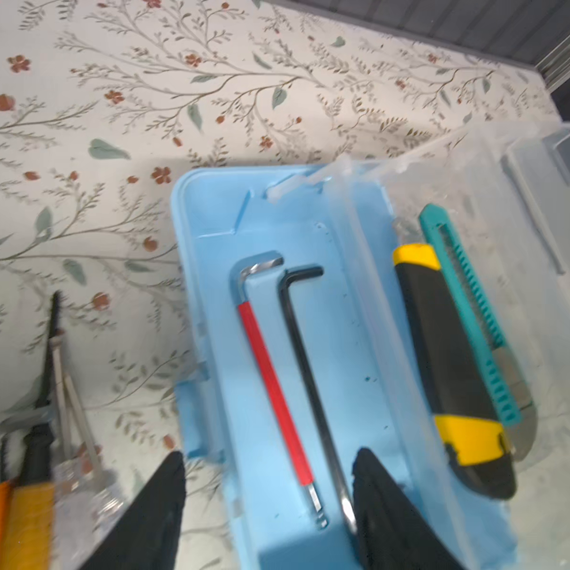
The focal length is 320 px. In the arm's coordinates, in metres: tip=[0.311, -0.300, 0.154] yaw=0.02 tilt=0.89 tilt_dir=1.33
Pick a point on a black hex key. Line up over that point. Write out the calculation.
Black hex key: at (309, 375)
Going straight down, the gripper lands at: (222, 452)
Gap right in the picture ≈ 0.078 m
Gap up in the picture ≈ 0.043 m
Picture right, in the arm's axes = (cos(yaw), sin(yaw)) = (cos(0.02), sin(0.02)) = (1.000, 0.020)
Picture up, in the arm's axes = (-sin(yaw), cos(yaw)) = (-0.020, 1.000)
Move = gap right * picture right + gap up * picture up = 0.078 * (1.000, 0.020) + 0.043 * (-0.020, 1.000) = (0.077, 0.045) m
Target = tip + move = (0.311, -0.300) + (0.077, 0.045) = (0.388, -0.255) m
Distance to move = sqrt(0.077^2 + 0.045^2) = 0.089 m
Lined up before the move (within 0.02 m)? 0.089 >= 0.02, so no
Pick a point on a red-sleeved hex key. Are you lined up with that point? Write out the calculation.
Red-sleeved hex key: at (273, 390)
Going straight down, the gripper lands at: (222, 452)
Gap right in the picture ≈ 0.047 m
Gap up in the picture ≈ 0.033 m
Picture right, in the arm's axes = (cos(yaw), sin(yaw)) = (cos(0.02), sin(0.02)) = (1.000, 0.020)
Picture up, in the arm's axes = (-sin(yaw), cos(yaw)) = (-0.020, 1.000)
Move = gap right * picture right + gap up * picture up = 0.047 * (1.000, 0.020) + 0.033 * (-0.020, 1.000) = (0.046, 0.034) m
Target = tip + move = (0.311, -0.300) + (0.046, 0.034) = (0.357, -0.266) m
Distance to move = sqrt(0.046^2 + 0.034^2) = 0.057 m
Lined up (within 0.02 m)? 0.057 >= 0.02, so no
